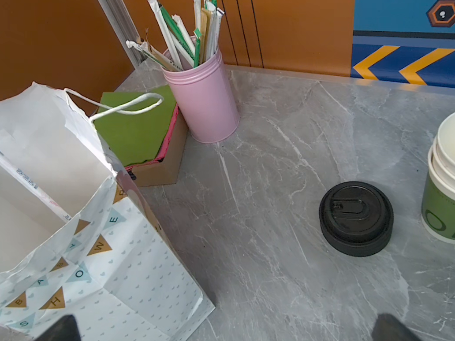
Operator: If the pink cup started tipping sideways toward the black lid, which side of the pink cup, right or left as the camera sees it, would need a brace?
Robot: right
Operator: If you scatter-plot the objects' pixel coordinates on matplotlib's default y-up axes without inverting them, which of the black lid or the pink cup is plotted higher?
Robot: the black lid
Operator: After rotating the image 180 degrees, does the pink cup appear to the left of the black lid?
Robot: no
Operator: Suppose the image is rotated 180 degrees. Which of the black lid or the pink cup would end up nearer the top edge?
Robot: the black lid
